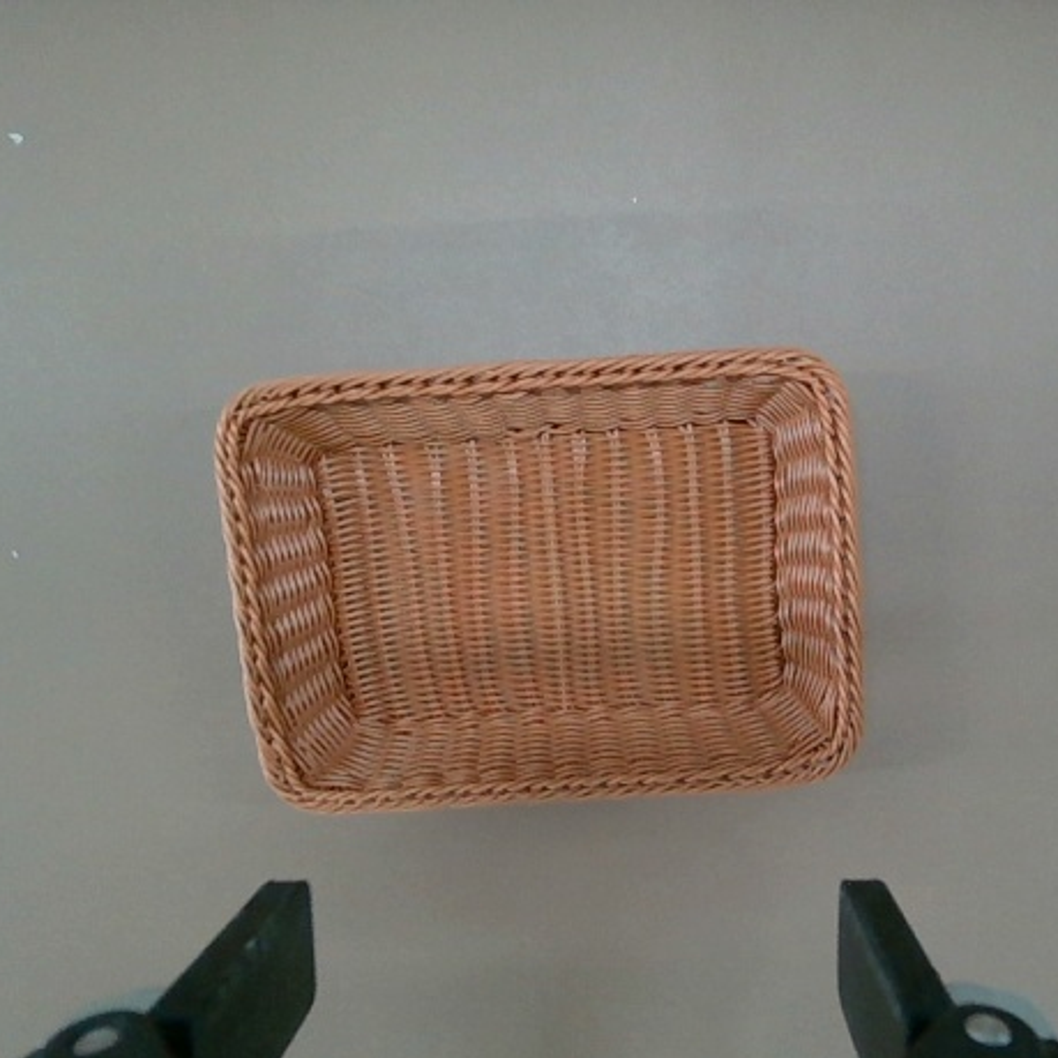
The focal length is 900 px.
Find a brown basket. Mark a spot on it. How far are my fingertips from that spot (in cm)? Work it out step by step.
Where the fingertips would meet: at (578, 901), depth ≈ 16.4 cm
Brown basket: at (526, 577), depth ≈ 54.6 cm
Forward = object depth - fingertip depth = 54.6 - 16.4 = 38.2 cm
Right of the fingertips ≈ -5.5 cm
Down from the fingertips ≈ -5.4 cm
Total distance = sqrt(forward^2 + right^2 + down^2) = sqrt(38.2^2 + (-5.5)^2 + (-5.4)^2) = 39.0 cm
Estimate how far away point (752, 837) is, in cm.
57.9
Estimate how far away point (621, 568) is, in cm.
54.6
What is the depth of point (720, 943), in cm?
58.9
